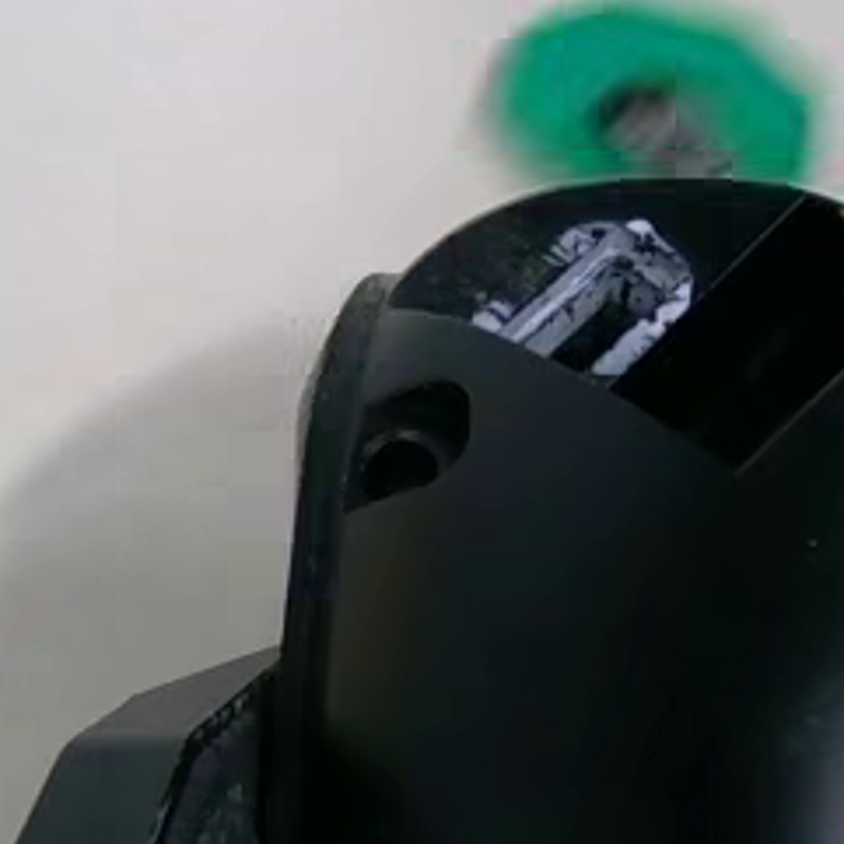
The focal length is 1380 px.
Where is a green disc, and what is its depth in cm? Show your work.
Pixel: (621, 85)
Opposite edges: (495, 85), (807, 91)
Size in pixels = sqrt((807 - 495)^2 + (91 - 85)^2) = 312 px
Physical size ≈ 4.9 cm
Depth = focal length * physical size / size in pixels = 1380 * 4.9 / 312 = 21.7 cm
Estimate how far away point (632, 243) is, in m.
0.10
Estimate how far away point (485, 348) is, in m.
0.10
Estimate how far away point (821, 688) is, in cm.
8.3
